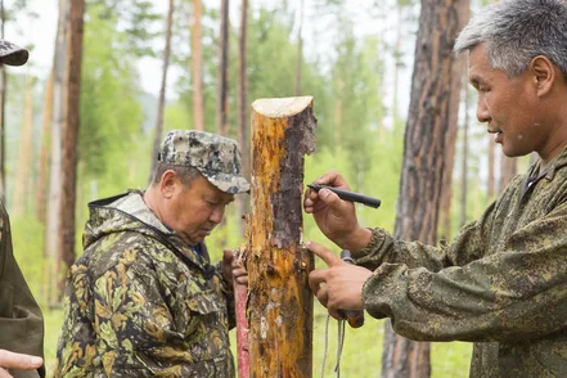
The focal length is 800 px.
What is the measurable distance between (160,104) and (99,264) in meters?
13.6

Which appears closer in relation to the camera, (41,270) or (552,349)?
(552,349)

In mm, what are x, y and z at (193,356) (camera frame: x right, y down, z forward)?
(-398, 742, 3515)

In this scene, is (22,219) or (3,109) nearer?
(3,109)

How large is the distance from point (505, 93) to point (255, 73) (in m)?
25.4

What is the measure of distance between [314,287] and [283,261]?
154 mm

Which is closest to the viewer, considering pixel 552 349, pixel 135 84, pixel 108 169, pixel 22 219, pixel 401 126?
pixel 552 349

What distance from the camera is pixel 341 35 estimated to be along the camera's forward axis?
37.1m

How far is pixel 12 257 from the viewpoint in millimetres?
2602

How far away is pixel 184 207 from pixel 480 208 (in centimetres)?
3615

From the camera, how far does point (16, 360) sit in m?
2.05

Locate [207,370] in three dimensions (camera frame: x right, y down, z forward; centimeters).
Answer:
(-34, 81, 356)

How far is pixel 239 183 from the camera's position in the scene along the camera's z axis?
147 inches

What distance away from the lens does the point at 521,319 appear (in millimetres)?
2561

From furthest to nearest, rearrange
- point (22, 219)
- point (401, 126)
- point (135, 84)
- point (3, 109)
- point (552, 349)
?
point (135, 84) → point (401, 126) → point (22, 219) → point (3, 109) → point (552, 349)

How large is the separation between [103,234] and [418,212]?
3417 millimetres

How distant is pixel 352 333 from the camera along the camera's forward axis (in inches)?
437

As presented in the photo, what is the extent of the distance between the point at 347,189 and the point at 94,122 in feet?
66.7

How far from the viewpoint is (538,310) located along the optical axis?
255 centimetres

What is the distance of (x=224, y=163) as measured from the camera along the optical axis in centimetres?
379

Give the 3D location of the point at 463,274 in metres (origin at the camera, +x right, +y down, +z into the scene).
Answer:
(0.59, 0.28, 2.65)

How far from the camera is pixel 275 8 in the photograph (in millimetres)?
29330
